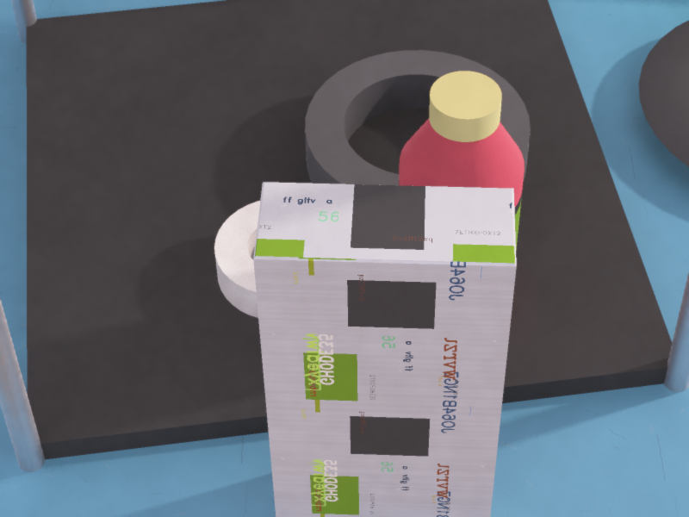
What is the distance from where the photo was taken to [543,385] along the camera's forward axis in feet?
2.312

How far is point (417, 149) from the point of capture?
0.657 metres

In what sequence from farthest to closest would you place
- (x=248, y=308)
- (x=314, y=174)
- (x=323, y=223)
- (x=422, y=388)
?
(x=314, y=174) → (x=248, y=308) → (x=422, y=388) → (x=323, y=223)

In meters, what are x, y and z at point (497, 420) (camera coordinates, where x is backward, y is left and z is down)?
(-0.590, -0.059, 0.062)

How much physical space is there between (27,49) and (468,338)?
0.411 meters

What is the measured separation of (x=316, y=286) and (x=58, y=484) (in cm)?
21.0

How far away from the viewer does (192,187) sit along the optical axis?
790mm

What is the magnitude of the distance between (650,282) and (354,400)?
0.764 feet

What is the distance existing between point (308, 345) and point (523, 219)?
0.789 ft

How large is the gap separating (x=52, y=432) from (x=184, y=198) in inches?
6.04

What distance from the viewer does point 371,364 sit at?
1.862 ft

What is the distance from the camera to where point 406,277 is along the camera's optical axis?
20.87 inches

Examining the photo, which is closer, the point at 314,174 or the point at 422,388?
the point at 422,388

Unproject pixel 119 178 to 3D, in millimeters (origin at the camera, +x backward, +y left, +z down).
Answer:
(-795, 117, -41)

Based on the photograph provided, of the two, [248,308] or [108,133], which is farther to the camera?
[108,133]

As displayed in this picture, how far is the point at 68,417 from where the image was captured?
0.694 meters

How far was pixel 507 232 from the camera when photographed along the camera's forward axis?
0.533 m

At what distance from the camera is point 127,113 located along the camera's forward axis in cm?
82.8

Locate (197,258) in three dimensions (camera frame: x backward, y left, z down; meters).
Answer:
(-0.757, 0.073, 0.000)

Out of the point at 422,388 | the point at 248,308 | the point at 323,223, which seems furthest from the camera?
the point at 248,308

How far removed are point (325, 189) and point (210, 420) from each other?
182mm

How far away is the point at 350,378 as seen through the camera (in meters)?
0.574
